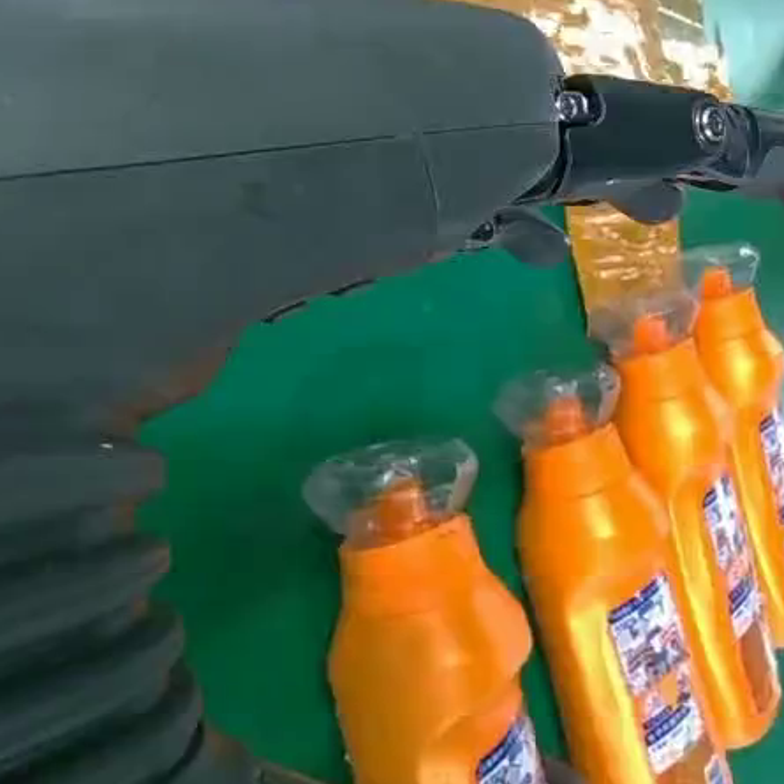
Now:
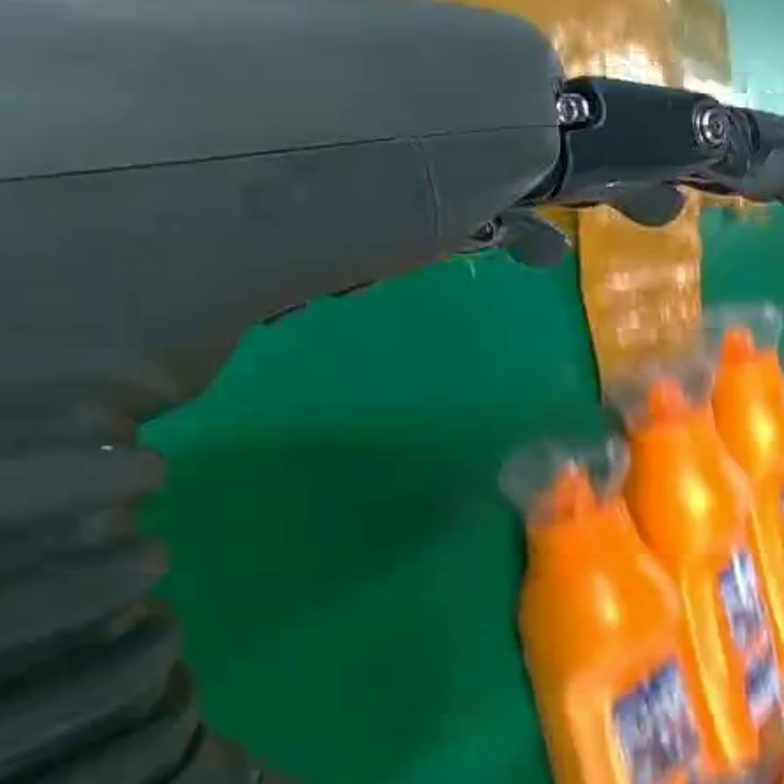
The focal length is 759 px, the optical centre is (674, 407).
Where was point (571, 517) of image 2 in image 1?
[564, 438]
